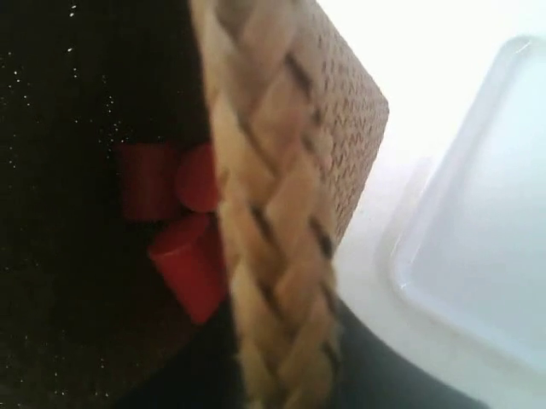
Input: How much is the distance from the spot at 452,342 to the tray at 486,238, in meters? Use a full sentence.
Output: The direct distance between the spot at 452,342 and the tray at 486,238 works out to 0.087 m.
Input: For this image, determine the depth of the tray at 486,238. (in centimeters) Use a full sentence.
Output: In this image, the depth of the tray at 486,238 is roughly 33.9 cm.
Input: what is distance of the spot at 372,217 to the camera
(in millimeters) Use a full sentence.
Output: In this image, the depth of the spot at 372,217 is roughly 359 mm.
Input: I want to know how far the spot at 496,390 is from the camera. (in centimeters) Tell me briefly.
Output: The spot at 496,390 sits 31.1 cm from the camera.
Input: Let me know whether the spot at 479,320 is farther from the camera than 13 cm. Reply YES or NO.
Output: YES
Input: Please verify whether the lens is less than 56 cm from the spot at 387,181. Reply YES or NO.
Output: YES
